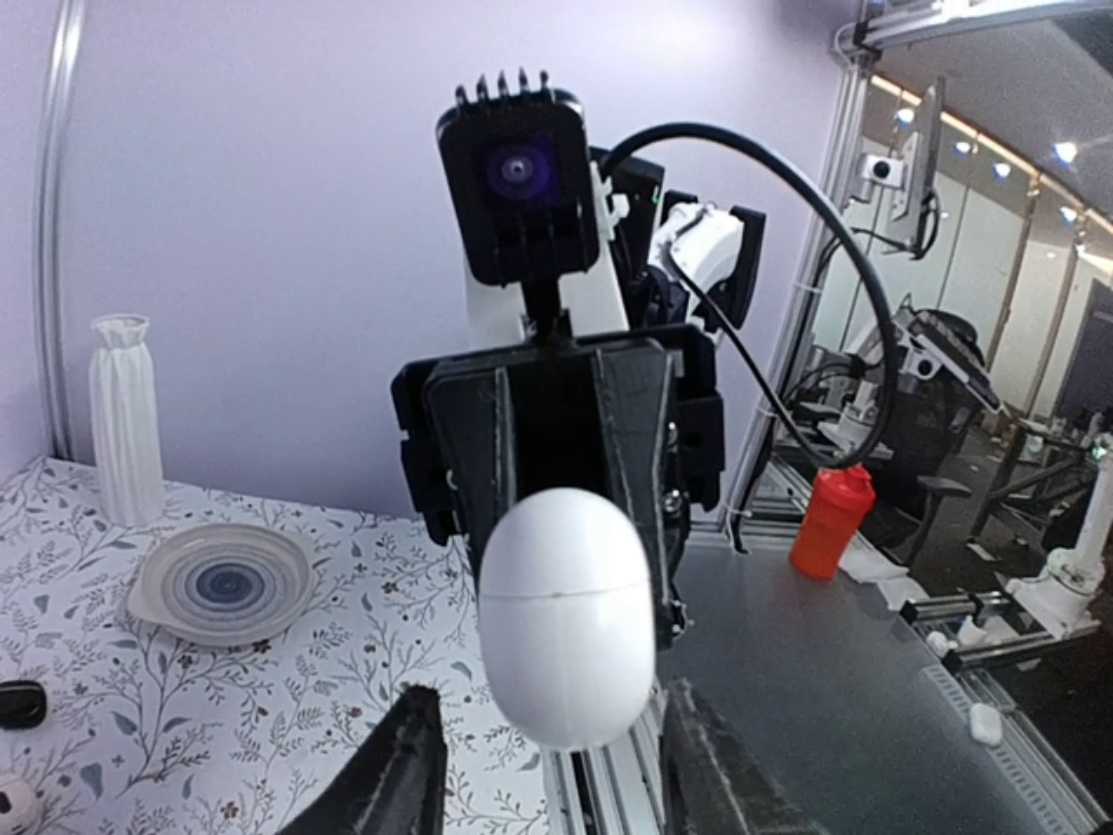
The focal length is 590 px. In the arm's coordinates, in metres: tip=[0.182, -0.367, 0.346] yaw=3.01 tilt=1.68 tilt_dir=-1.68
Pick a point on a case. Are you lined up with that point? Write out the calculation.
Case: at (567, 618)
Spot straight below the gripper: (552, 708)
Gap right in the image: about -0.004 m
Gap up in the image: about -0.015 m, ignoring height (the point only appears above the landing spot because of the viewpoint)
Image right, in the arm's axes = (cos(yaw), sin(yaw)) = (cos(3.01), sin(3.01)) = (-0.991, 0.131)
Image up, in the arm's axes = (-sin(yaw), cos(yaw)) = (-0.131, -0.991)
Move = gap right * image right + gap up * image up = -0.004 * (-0.991, 0.131) + (-0.015) * (-0.131, -0.991) = (0.006, 0.014) m
New position = tip + move = (0.182, -0.367) + (0.006, 0.014) = (0.188, -0.353) m
Length of the move = sqrt(0.006^2 + 0.014^2) = 0.015 m
Lined up (within 0.02 m)? 0.015 < 0.02, so yes
